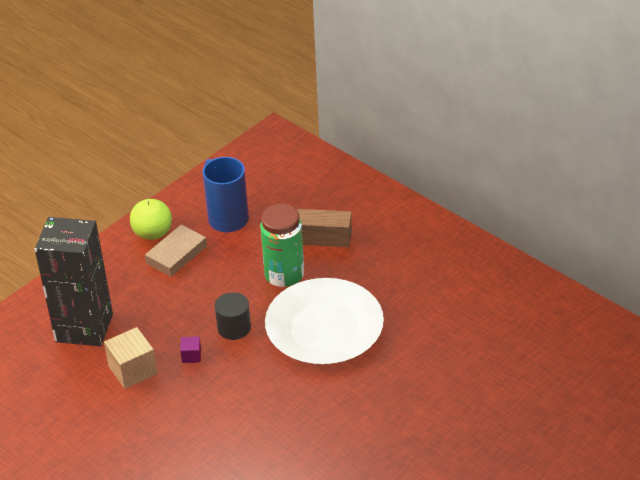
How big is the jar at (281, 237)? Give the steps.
Actual size ≈ 13.5 cm
Opposite edges: (279, 204), (284, 286)
Size in pixels = √((284 - 279)² + (286 - 204)²) = 82 px
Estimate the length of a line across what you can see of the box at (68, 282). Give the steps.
Actual size ≈ 9.7 cm
Opposite edges: (43, 287), (105, 276)
Size in pixels = √((105 - 43)² + (287 - 276)²) = 63 px
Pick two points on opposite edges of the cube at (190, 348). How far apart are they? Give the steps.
Actual size ≈ 3.8 cm
Opposite edges: (190, 337), (190, 362)
Size in pixels = 362 - 337 = 25 px
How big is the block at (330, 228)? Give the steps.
Actual size ≈ 7.9 cm
Opposite edges: (302, 227), (351, 229)
Size in pixels = √((351 - 302)² + (229 - 227)²) = 49 px
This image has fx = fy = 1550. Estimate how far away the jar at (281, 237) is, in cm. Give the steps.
Depth = focal length × actual size / size in pixels = 1550 × 13.5 / 82 = 255.2 cm
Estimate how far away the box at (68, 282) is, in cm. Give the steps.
Depth = focal length × actual size / size in pixels = 1550 × 9.7 / 63 = 238.7 cm
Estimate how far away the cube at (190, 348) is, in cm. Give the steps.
Depth = focal length × actual size / size in pixels = 1550 × 3.8 / 25 = 235.6 cm
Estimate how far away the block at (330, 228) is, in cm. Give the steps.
Depth = focal length × actual size / size in pixels = 1550 × 7.9 / 49 = 249.9 cm
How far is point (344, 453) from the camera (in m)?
2.214
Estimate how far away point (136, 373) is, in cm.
231.0
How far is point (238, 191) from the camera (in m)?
2.509
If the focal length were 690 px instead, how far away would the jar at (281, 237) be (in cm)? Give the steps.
Depth = focal length × actual size / size in pixels = 690 × 13.5 / 82 = 113.6 cm
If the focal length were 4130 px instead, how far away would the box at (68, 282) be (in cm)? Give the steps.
Depth = focal length × actual size / size in pixels = 4130 × 9.7 / 63 = 635.9 cm
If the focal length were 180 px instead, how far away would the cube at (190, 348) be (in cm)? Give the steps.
Depth = focal length × actual size / size in pixels = 180 × 3.8 / 25 = 27.4 cm
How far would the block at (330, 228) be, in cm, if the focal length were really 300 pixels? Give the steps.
Depth = focal length × actual size / size in pixels = 300 × 7.9 / 49 = 48.4 cm
